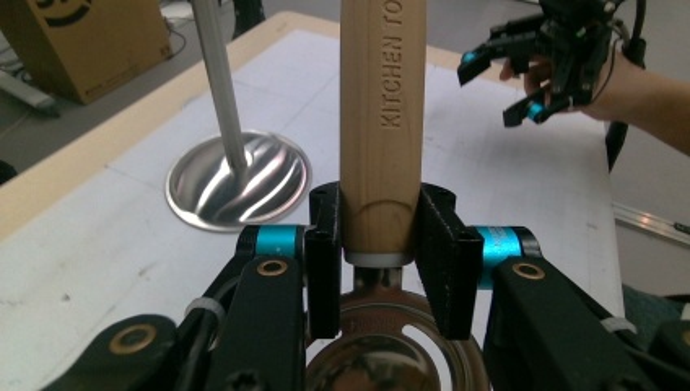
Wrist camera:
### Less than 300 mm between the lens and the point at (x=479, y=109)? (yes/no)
No.

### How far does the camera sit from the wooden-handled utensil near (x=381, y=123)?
I'd say 88 mm.

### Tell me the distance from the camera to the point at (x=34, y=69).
I'd estimate 1379 mm.

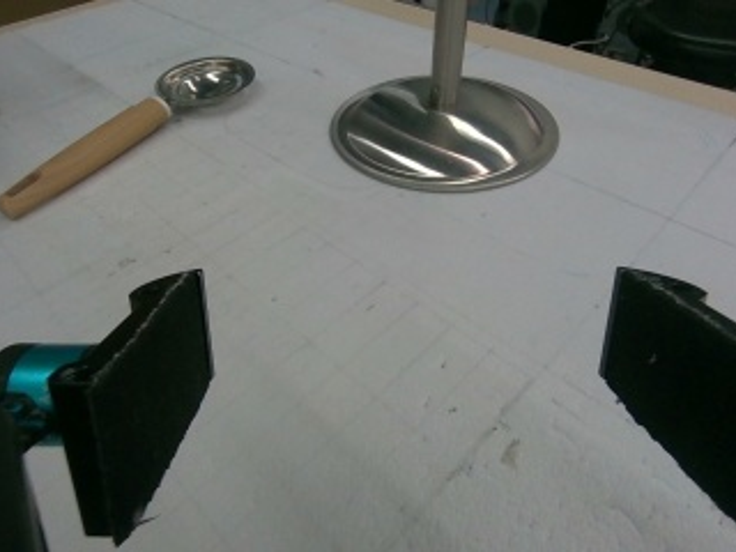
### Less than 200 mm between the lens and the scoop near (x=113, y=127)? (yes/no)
No.

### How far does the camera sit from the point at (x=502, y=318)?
I'd say 217 mm.

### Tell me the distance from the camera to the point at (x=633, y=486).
I'd estimate 166 mm.

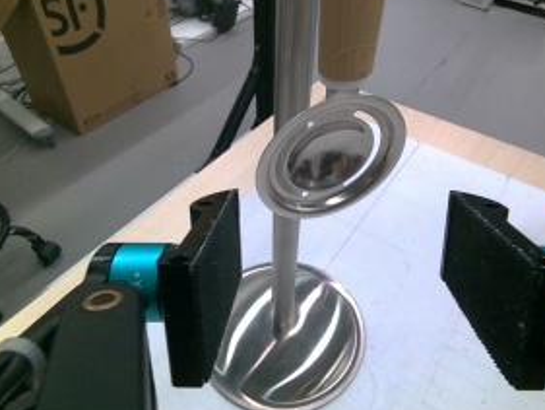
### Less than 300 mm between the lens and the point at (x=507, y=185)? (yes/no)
No.

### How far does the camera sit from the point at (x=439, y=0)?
I'd say 2707 mm.

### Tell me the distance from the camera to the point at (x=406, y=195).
I'd estimate 502 mm.

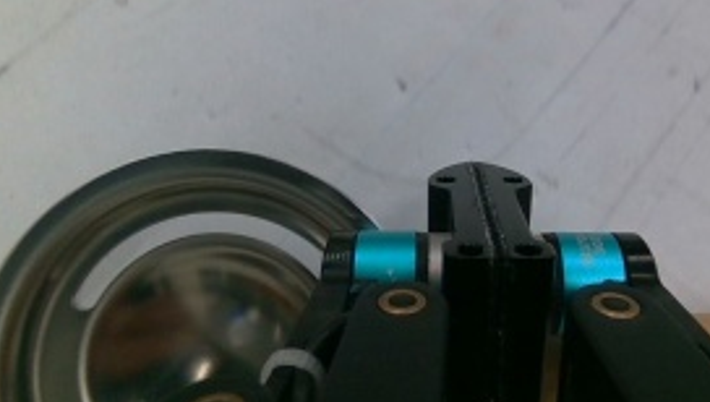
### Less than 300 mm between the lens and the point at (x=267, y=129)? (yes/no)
Yes.

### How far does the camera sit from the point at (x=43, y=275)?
I'd say 90 mm.

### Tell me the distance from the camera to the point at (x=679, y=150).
I'd estimate 120 mm.

